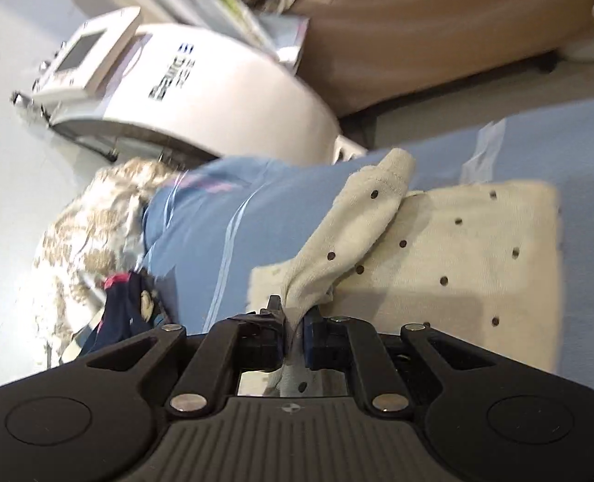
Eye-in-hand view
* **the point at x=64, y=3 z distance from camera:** 0.827 m
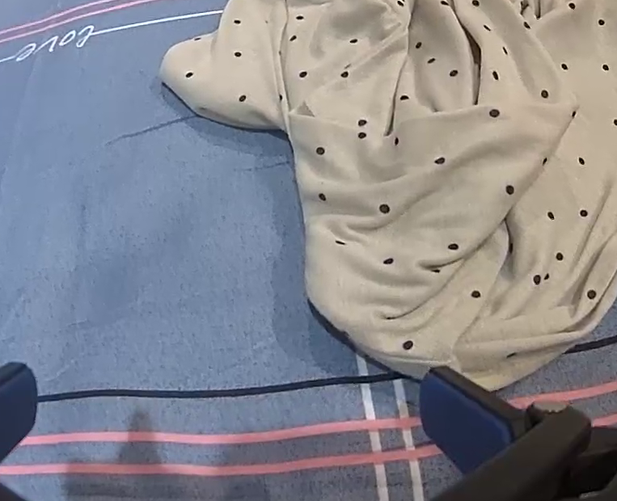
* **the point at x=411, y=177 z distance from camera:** 0.254 m
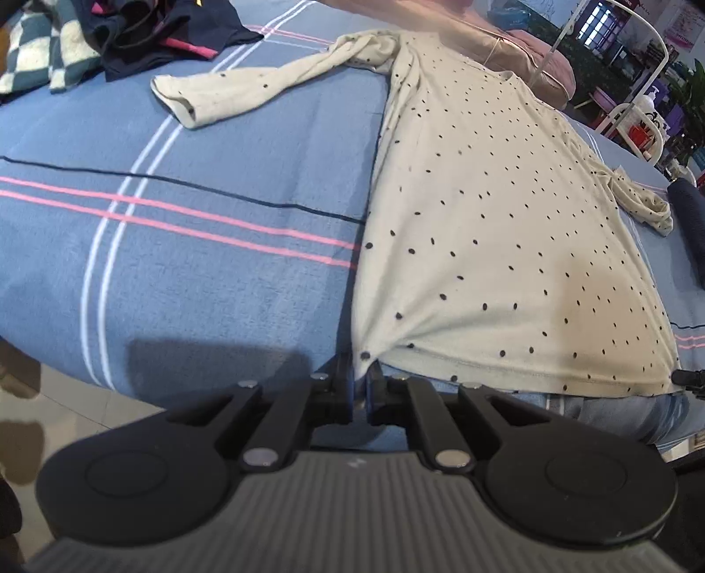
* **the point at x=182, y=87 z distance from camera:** 0.220 m
